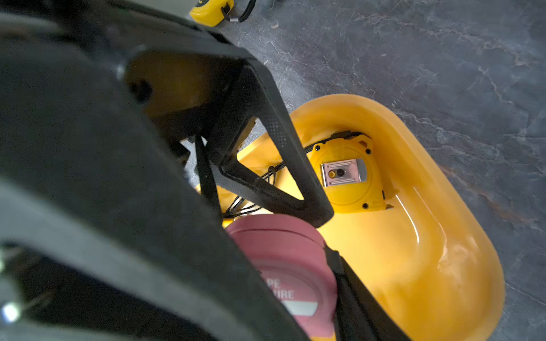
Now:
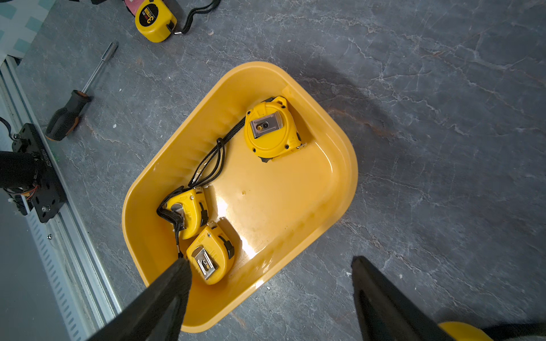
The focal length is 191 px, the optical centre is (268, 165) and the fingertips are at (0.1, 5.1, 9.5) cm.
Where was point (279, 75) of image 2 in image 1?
[382, 117]
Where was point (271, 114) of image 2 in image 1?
[350, 159]
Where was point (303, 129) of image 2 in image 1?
[386, 182]
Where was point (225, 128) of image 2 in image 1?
[280, 156]
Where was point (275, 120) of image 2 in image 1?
[356, 169]
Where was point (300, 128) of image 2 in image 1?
[384, 183]
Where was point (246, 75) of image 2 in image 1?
[328, 107]
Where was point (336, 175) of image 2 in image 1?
[425, 253]
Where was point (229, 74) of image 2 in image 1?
[309, 104]
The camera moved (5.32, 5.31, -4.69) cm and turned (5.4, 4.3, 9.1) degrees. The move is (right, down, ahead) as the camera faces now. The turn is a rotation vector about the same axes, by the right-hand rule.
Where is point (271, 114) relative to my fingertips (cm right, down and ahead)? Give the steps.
In image 1: (350, 159)
Lens distortion: small
Without the rotation = (350, 159) rotated by (-5.4, -4.3, -9.1) degrees = (333, 165)
Shift in x = 333 − 271 = 62 px
Pixels from centre = 333 − 268 = 65 px
Depth = (focal length × move right − pixels from centre × move ahead) / shift = (191 × 5.32 − 65 × (-4.69)) / 62 = (1016.12 − (-304.85)) / 62 = 1320.97 / 62 = 21.3 cm
Right of the camera ≈ 0.2 cm
Down from the camera ≈ -5.2 cm
From the fingertips = (right, down, depth) − fingertips = (0.2, -5.2, 21.3) − (0.1, 5.1, 9.5) = (0.1, -10.3, 11.8) cm
If I closed now, would that point be between the fingertips? no
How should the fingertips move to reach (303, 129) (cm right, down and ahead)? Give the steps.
In image 1: (386, 182)
Lens distortion: small
Without the rotation = (386, 182) rotated by (-5.4, -4.3, -9.1) degrees = (370, 182)
Shift in x = 370 − 303 = 67 px
Pixels from centre = 370 − 268 = 102 px
Depth = (focal length × move right − pixels from centre × move ahead) / shift = (191 × 5.32 − 102 × (-4.69)) / 67 = (1016.12 − (-478.38)) / 67 = 1494.5 / 67 = 22.3 cm
Right of the camera ≈ 4.1 cm
Down from the camera ≈ -3.9 cm
From the fingertips = (right, down, depth) − fingertips = (4.1, -3.9, 22.3) − (0.1, 5.1, 9.5) = (4.0, -9.0, 12.8) cm
If I closed now, would that point be between the fingertips? no
